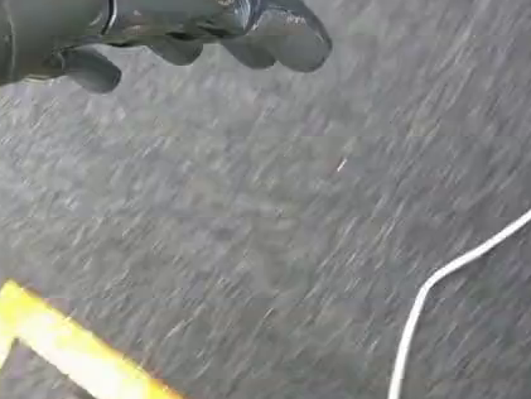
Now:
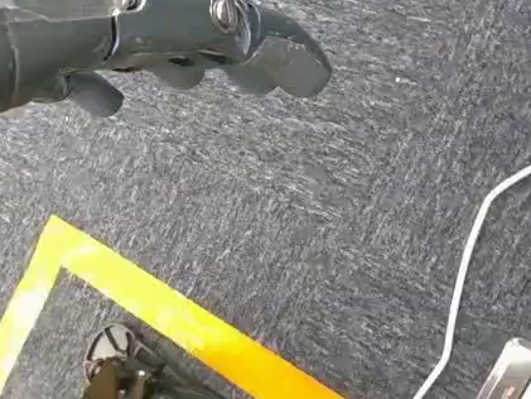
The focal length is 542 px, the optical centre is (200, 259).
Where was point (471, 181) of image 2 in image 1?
[410, 267]
